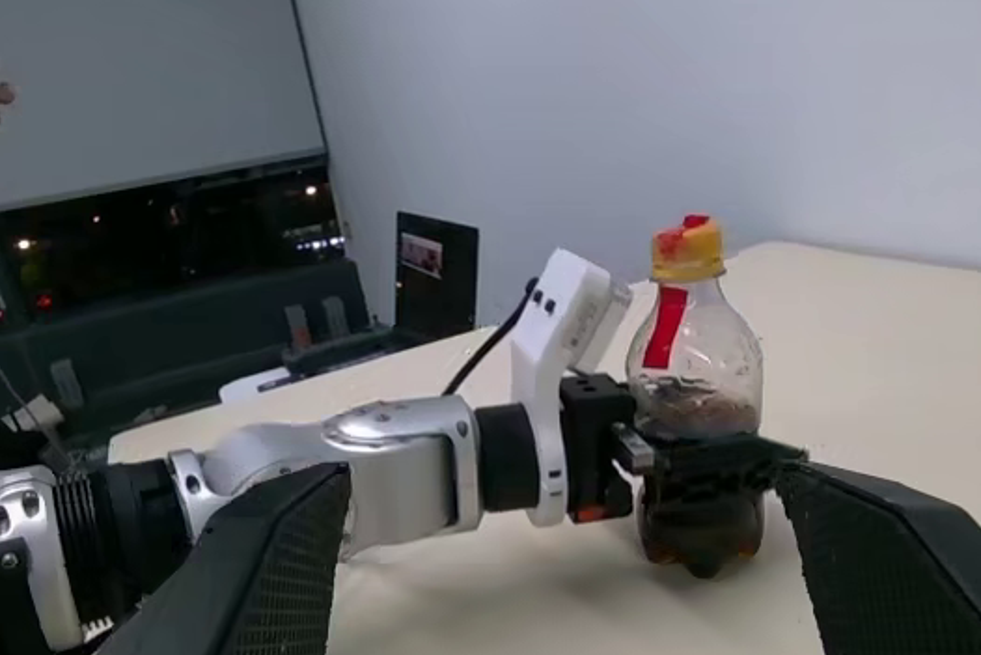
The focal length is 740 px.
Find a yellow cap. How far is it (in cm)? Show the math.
Position in the image: (689, 254)
Endpoints: (653, 248), (722, 248)
Span in pixels = 722 − 653 = 69 px
True span ≈ 2.8 cm
Distance = focal length × true span / span in pixels = 740 × 2.8 / 69 = 30.0 cm
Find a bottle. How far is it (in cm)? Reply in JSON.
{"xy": [696, 366], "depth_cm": 30.9}
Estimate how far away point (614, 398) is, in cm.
31.7
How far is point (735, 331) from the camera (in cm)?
31.4
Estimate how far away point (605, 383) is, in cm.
32.8
